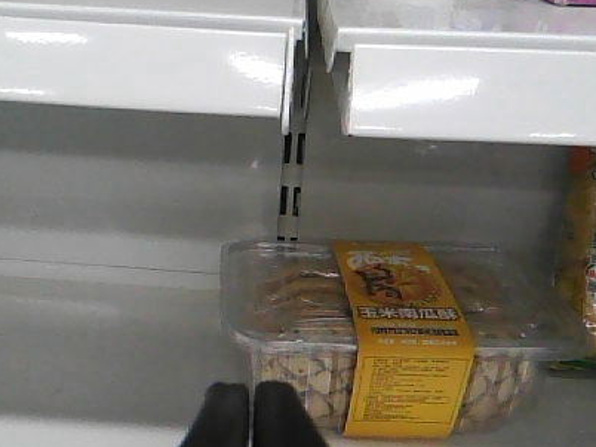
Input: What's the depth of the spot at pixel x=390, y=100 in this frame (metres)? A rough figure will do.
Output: 0.23
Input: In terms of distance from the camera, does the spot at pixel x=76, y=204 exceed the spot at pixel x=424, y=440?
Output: Yes.
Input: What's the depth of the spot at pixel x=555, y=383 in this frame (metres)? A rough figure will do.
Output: 0.58
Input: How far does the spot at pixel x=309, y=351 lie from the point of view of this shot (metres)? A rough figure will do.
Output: 0.46
